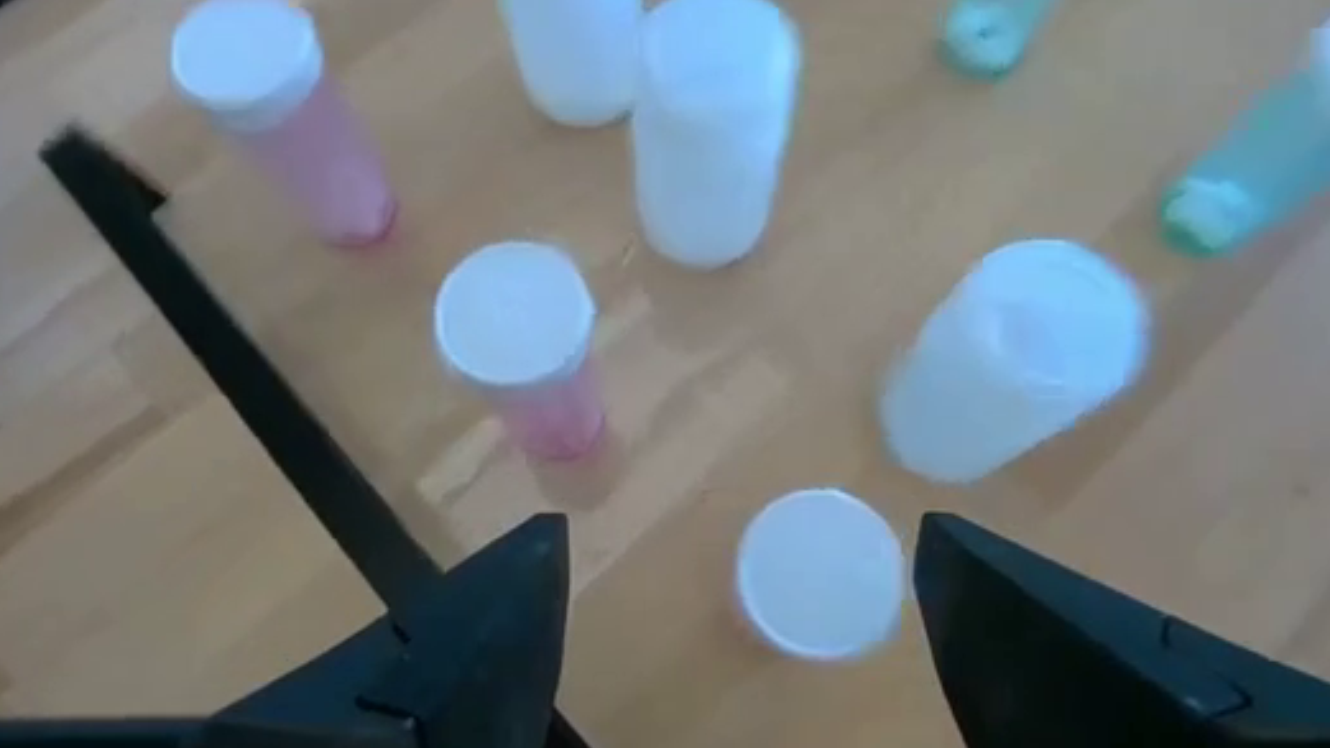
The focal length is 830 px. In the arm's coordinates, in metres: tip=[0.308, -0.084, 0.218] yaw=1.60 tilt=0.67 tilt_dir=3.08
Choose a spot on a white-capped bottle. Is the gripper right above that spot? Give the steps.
White-capped bottle: at (823, 573)
Going straight down, the gripper lands at: (687, 612)
Offset right in the picture ≈ 0.016 m
Offset up in the picture ≈ 0.001 m
Picture right, in the arm's axes = (cos(yaw), sin(yaw)) = (cos(1.60), sin(1.60)) = (-0.029, 1.000)
Picture up, in the arm's axes = (-sin(yaw), cos(yaw)) = (-1.000, -0.029)
Move = offset right × picture right + offset up × picture up = 0.016 × (-0.029, 1.000) + 0.001 × (-1.000, -0.029) = (-0.001, 0.016) m
New position = tip + move = (0.308, -0.084) + (-0.001, 0.016) = (0.307, -0.068) m
Length of the move = √((-0.001)² + 0.016²) = 0.016 m
Lined up (within 0.02 m)? 0.016 < 0.02, so yes
